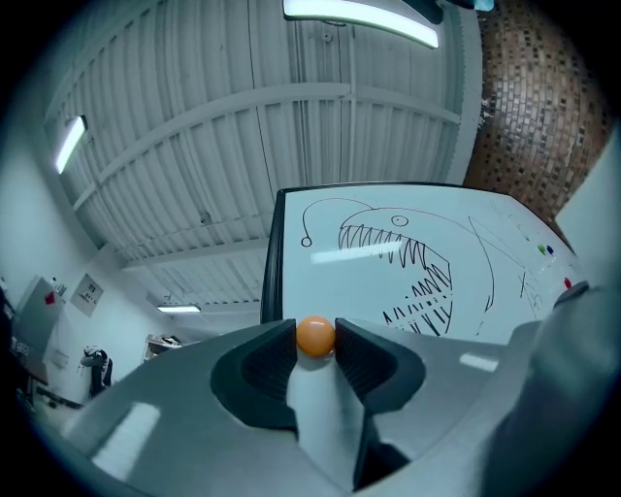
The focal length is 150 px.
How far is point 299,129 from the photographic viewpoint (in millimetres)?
1112

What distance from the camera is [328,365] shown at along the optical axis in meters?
0.095

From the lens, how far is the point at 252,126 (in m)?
1.029

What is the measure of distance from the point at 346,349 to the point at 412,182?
1.506 feet

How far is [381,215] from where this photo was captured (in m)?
0.228

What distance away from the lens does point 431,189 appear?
12.75 inches

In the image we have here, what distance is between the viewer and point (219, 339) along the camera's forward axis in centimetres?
5.6

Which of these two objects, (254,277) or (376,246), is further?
(254,277)

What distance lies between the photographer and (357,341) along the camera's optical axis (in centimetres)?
6.9

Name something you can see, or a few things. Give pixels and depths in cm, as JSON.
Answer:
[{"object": "orange magnet", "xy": [315, 334], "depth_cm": 9.9}]

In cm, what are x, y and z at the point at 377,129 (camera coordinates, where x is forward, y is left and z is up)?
(115.3, -64.1, 116.4)

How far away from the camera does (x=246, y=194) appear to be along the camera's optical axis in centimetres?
144.8

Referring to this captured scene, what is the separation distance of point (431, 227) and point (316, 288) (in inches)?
8.24

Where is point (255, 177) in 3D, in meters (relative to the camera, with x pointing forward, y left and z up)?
(1.343, 0.580, 0.705)

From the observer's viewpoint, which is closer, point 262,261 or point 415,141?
point 415,141

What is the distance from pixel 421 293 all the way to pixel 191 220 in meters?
2.185

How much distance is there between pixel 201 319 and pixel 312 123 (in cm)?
400.8

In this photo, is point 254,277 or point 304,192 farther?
point 254,277
